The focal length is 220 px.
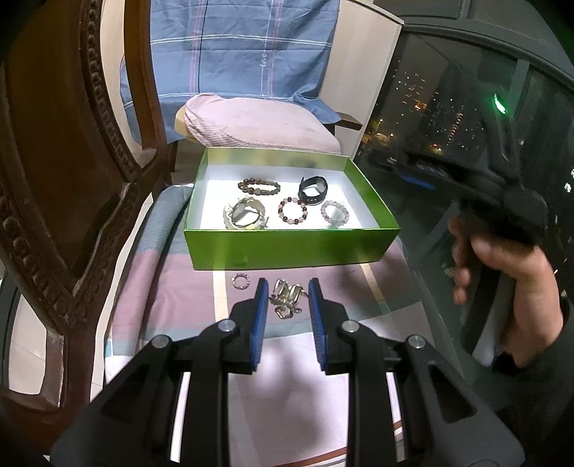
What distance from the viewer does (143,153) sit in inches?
10.14

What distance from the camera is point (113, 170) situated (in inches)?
6.84

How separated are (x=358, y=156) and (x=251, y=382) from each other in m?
1.342

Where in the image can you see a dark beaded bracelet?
[259,187]

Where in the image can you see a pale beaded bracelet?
(334, 213)

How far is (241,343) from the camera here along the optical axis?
0.220 ft

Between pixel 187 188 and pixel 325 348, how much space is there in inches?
13.99

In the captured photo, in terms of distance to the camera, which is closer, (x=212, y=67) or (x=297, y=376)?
(x=297, y=376)

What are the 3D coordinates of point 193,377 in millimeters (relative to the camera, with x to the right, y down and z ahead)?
(-26, 41, 47)

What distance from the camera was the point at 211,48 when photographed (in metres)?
0.665

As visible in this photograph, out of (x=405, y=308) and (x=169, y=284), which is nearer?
(x=169, y=284)

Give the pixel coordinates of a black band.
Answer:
(313, 190)

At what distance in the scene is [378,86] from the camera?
0.955 meters

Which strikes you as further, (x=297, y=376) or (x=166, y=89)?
(x=166, y=89)

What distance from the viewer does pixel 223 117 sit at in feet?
1.442

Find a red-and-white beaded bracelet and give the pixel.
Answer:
(293, 212)

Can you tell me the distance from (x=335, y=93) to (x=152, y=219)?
3.555ft

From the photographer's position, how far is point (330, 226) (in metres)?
0.363

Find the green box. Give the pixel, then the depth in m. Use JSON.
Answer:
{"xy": [287, 248], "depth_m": 0.258}

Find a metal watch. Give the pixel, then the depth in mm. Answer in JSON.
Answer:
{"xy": [245, 214], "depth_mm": 340}

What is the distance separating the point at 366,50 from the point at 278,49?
46.4 centimetres

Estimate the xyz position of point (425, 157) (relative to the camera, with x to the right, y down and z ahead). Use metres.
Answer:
(0.098, -0.050, 0.128)

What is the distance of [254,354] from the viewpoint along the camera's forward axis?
64mm
